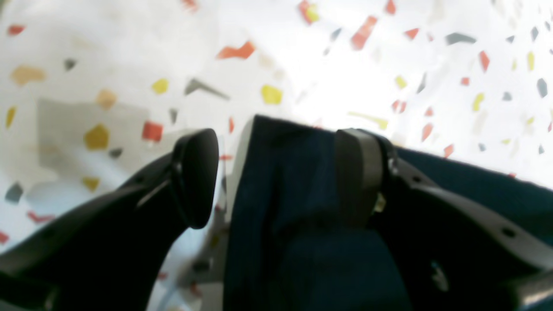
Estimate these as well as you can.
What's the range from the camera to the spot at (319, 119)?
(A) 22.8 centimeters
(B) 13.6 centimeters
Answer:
(B)
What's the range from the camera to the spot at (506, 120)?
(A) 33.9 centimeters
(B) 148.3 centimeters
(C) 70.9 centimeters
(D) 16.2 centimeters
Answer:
(D)
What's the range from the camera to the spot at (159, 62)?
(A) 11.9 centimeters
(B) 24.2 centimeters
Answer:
(A)
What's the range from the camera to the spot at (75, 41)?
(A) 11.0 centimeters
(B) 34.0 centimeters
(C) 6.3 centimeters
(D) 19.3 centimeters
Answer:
(A)
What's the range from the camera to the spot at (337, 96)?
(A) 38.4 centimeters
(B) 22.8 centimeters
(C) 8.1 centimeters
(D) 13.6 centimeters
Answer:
(D)
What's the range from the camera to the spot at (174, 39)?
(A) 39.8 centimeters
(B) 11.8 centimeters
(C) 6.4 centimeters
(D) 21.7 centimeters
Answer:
(B)
